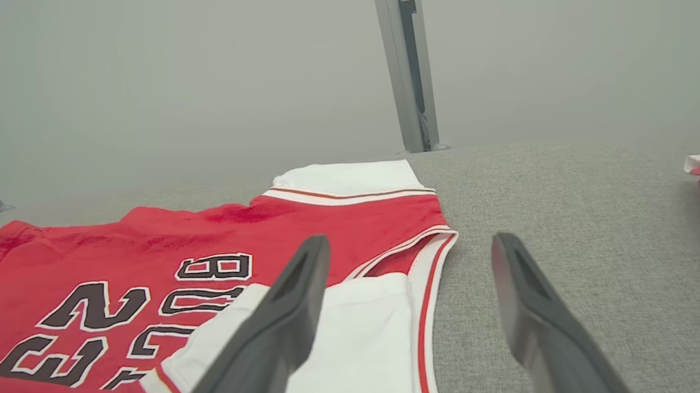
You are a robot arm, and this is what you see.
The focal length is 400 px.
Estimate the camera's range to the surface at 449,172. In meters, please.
0.381
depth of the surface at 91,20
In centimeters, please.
78.6
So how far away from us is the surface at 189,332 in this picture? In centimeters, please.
26.3
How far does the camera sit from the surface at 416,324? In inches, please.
8.8
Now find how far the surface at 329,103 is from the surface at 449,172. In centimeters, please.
42.9
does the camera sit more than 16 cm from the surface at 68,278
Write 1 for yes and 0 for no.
1
